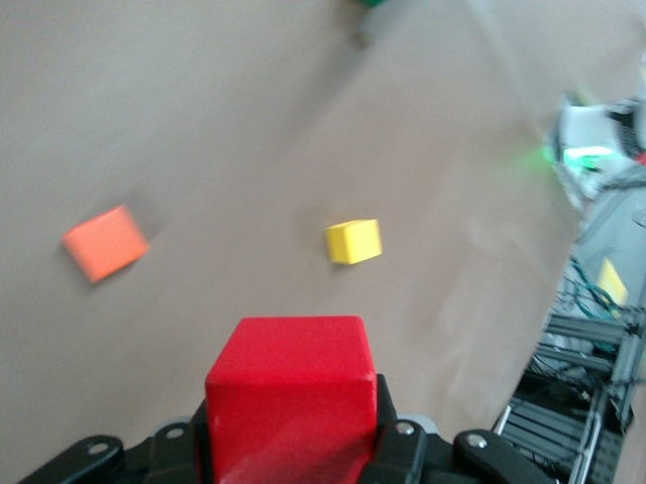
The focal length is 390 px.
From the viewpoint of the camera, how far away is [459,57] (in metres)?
0.72

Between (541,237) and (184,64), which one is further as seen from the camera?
(541,237)

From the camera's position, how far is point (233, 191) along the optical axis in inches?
18.96

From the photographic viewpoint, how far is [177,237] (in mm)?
445

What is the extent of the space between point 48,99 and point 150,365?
0.29m

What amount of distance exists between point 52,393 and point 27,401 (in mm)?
20

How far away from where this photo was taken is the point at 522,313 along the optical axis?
2.813 feet

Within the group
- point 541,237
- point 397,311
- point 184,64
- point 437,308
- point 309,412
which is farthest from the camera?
point 541,237

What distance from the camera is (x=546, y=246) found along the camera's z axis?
0.91 meters

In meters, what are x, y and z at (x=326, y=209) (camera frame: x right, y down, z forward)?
(0.000, -0.054, 0.560)

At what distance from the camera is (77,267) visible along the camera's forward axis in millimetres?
391

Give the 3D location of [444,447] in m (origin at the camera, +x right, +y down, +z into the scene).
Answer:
(0.035, 0.059, 0.114)

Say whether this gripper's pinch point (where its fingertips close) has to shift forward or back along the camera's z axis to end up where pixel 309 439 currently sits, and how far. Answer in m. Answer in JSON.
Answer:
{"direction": "back", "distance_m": 0.053}

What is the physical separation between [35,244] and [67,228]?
0.098ft

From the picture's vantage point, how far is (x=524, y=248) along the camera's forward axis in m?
0.86

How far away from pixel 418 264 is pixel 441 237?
77 mm

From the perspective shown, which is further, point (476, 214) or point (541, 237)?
point (541, 237)

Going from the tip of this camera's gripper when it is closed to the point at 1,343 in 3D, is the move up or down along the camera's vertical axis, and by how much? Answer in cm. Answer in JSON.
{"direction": "down", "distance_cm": 2.7}

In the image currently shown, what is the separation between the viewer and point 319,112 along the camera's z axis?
21.73 inches

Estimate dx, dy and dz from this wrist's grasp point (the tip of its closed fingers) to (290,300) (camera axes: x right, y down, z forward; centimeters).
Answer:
(-3.9, 1.1, 36.4)

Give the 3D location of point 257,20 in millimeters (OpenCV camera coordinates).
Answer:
(-88, -290, 497)

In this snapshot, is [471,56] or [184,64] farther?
[471,56]

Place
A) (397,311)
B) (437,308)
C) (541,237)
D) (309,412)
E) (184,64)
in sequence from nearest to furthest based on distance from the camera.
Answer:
(309,412) < (184,64) < (397,311) < (437,308) < (541,237)

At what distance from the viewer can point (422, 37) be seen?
666 millimetres

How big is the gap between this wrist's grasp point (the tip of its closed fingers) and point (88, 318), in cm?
32.9

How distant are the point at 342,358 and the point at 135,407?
15.53 inches

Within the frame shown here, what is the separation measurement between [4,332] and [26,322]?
0.058 feet
